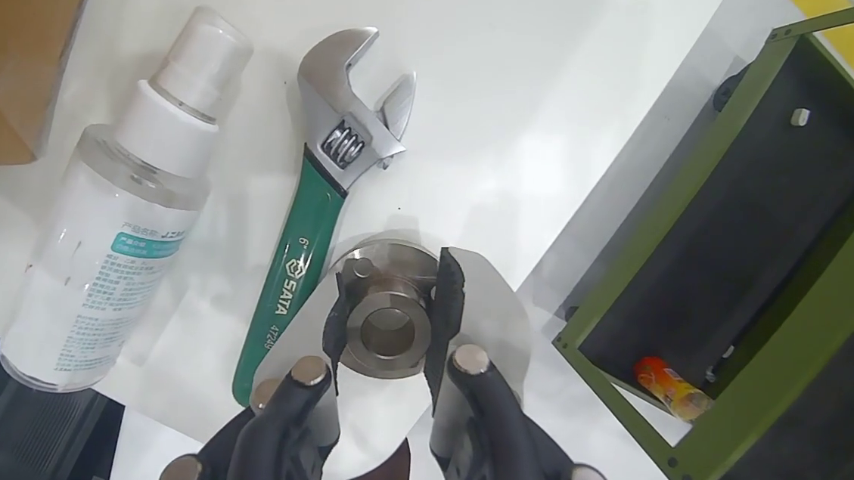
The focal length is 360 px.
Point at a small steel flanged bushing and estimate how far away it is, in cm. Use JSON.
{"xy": [389, 277], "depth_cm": 12.3}
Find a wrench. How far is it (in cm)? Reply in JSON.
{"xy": [349, 138], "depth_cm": 12.4}
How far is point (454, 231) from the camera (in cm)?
14.1
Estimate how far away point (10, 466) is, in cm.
48.9
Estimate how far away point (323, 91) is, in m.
0.12
